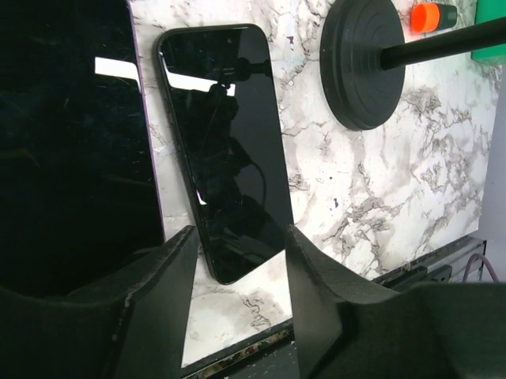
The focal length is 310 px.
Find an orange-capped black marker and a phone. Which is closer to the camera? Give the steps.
Orange-capped black marker: pixel (429, 16), depth ≈ 30.8 cm
Phone: pixel (215, 70), depth ≈ 16.5 cm
Comparison: 16.5 < 30.8
Answer: phone
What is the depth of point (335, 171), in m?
0.265
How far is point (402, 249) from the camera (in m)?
0.384
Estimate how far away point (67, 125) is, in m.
0.124
